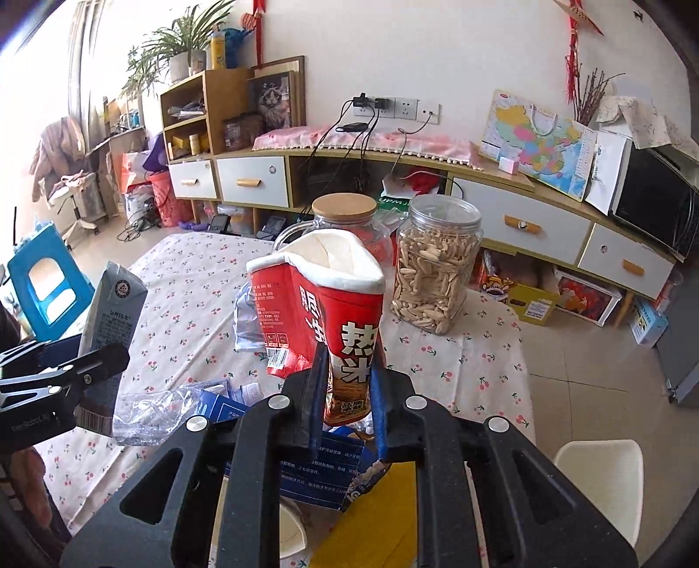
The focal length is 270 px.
In terms of distance to the camera, between the surface at [390, 130] and the surface at [244, 388] the larger belongs to the surface at [390, 130].
Relative to the camera, the surface at [529, 364] sits at a depth of 24.6 inches.
The distance from the camera to the surface at [434, 198] is 11.8 inches.
In camera coordinates, the surface at [376, 143] has a depth of 29.5 inches.
